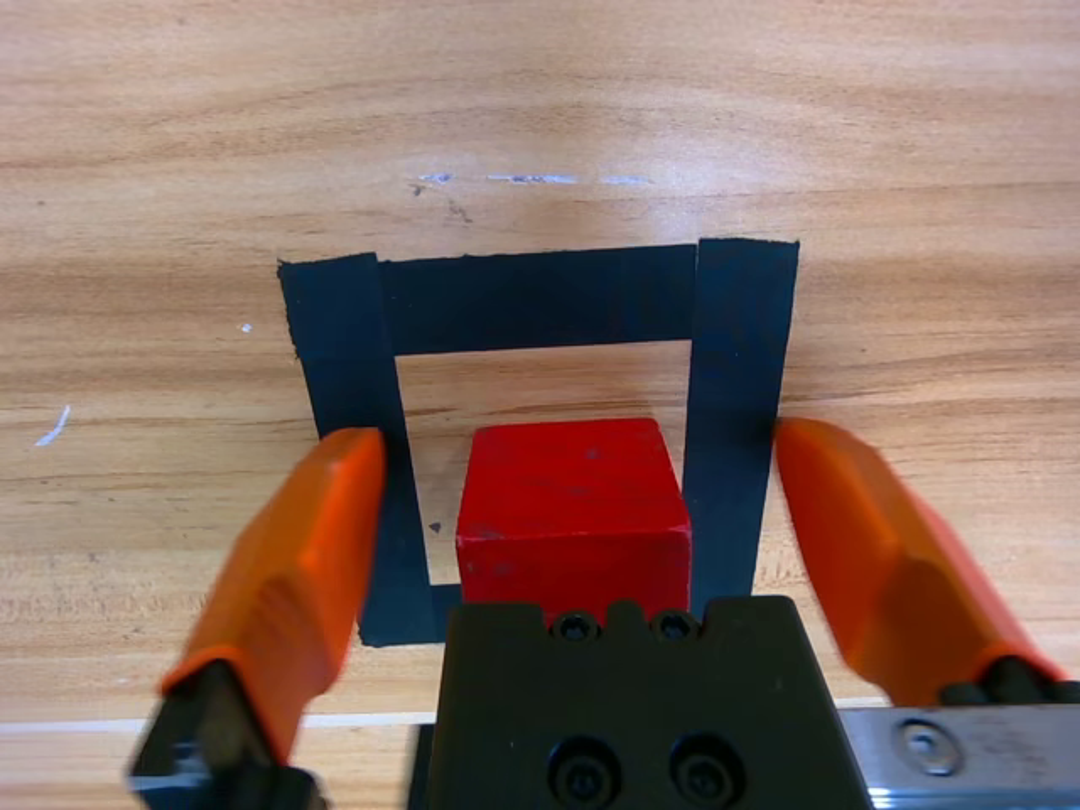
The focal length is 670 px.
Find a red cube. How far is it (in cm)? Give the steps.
Pixel: (574, 507)
Opposite edges: (459, 518), (687, 518)
Span in the image = 687 − 459 = 228 px
Actual span ≈ 3.9 cm
Distance from the camera = focal length × actual span / span in the image = 670 × 3.9 / 228 = 11.5 cm
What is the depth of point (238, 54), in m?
0.114
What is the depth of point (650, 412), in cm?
14.6
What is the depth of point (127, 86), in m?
0.117
